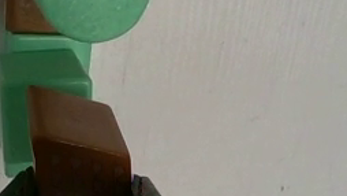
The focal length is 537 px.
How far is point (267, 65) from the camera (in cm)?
26.0
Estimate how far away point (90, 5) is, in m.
0.130
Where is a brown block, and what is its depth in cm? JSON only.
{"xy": [79, 186], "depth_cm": 13.4}
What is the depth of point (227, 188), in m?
0.288
